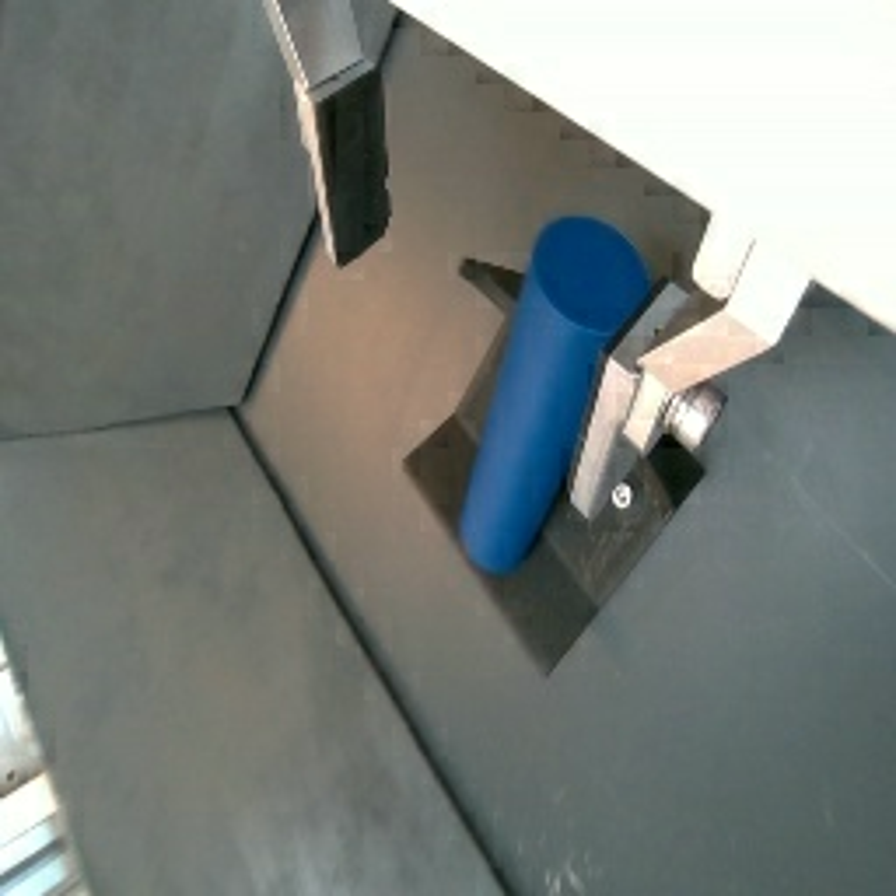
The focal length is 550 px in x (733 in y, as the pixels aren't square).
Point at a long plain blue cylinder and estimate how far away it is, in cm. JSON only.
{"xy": [582, 285], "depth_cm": 17.5}
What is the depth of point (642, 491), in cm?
27.4
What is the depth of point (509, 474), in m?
0.232
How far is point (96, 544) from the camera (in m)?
0.419
